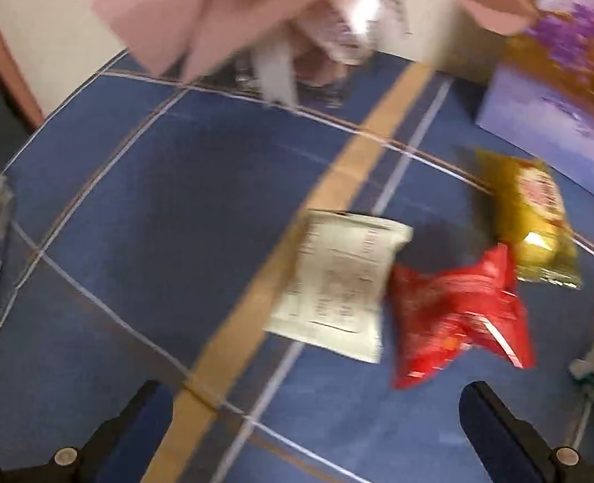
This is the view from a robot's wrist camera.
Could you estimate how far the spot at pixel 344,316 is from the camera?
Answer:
around 18.5 cm
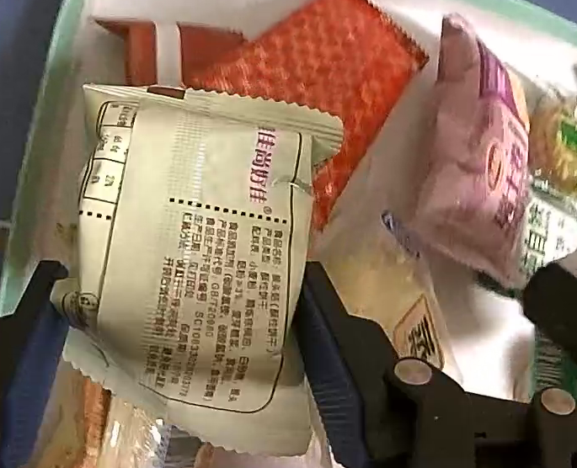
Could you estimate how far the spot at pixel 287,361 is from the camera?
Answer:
around 11.0 cm
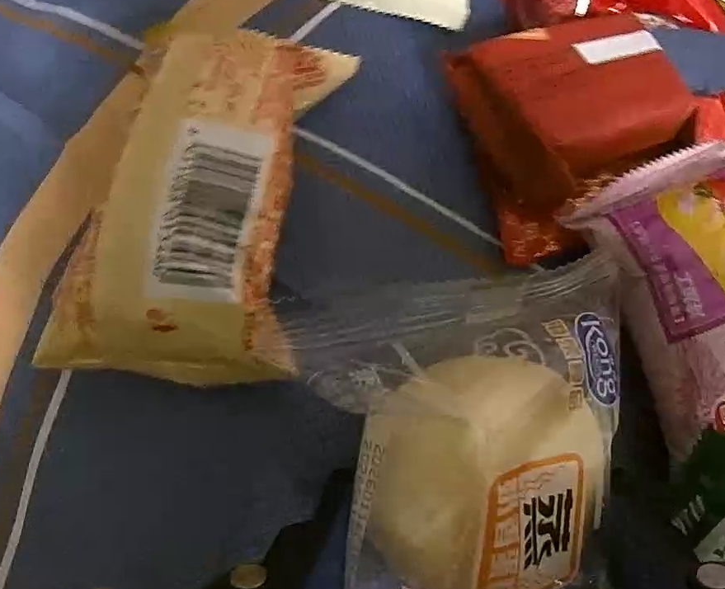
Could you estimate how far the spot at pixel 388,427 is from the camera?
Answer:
around 9.4 cm
